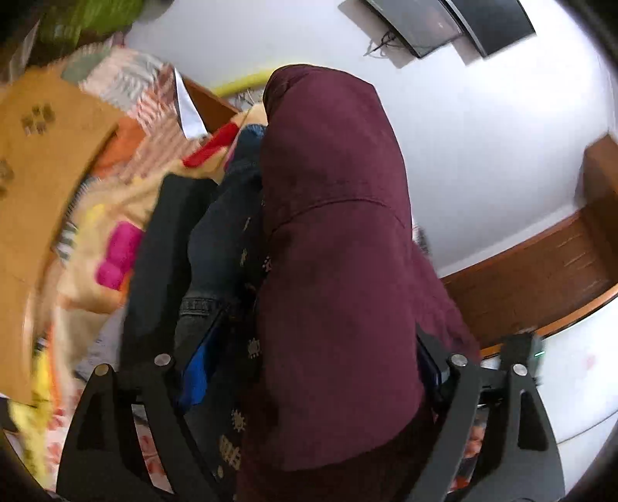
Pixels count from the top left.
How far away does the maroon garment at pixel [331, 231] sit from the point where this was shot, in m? The maroon garment at pixel [331, 231] sits about 0.079 meters away.
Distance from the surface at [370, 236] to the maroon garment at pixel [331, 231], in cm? They're about 1.3 centimeters apart.
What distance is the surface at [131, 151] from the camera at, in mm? Estimated at 368 millimeters.
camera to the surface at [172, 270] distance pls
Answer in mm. The depth is 168 millimeters.
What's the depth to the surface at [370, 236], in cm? That's 7.7 centimeters.
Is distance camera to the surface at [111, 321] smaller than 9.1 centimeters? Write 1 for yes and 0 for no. 0
